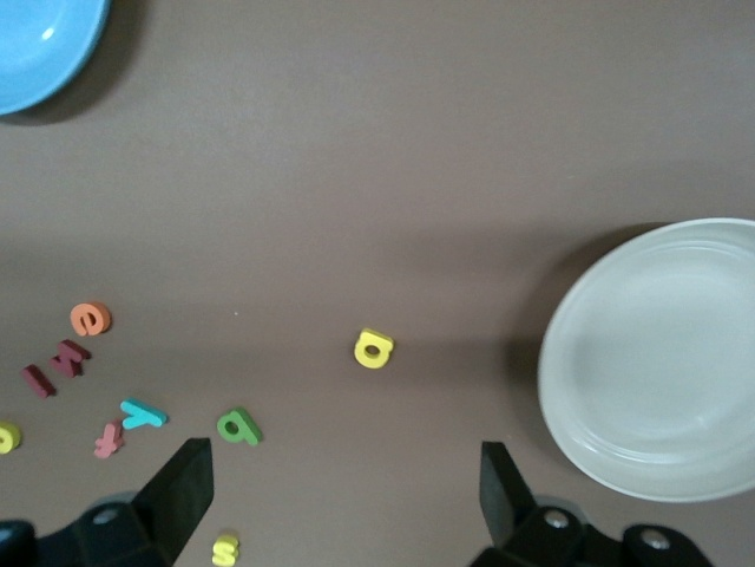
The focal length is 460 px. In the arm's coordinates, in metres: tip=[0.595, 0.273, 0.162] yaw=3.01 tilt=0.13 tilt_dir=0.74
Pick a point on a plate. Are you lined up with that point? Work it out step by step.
Plate: at (645, 375)
Going straight down, the gripper lands at: (382, 318)
Offset right in the picture ≈ 0.185 m
Offset up in the picture ≈ -0.037 m
Picture right, in the arm's axes = (cos(yaw), sin(yaw)) = (cos(3.01), sin(3.01)) = (-0.991, 0.131)
Picture up, in the arm's axes = (-sin(yaw), cos(yaw)) = (-0.131, -0.991)
Move = offset right · picture right + offset up · picture up = 0.185 · (-0.991, 0.131) + (-0.037) · (-0.131, -0.991) = (-0.178, 0.061) m
Target = tip + move = (0.595, 0.273) + (-0.178, 0.061) = (0.417, 0.334) m
Distance to move = √((-0.178)² + 0.061²) = 0.188 m
Lined up (within 0.02 m)? 0.188 ≥ 0.02, so no
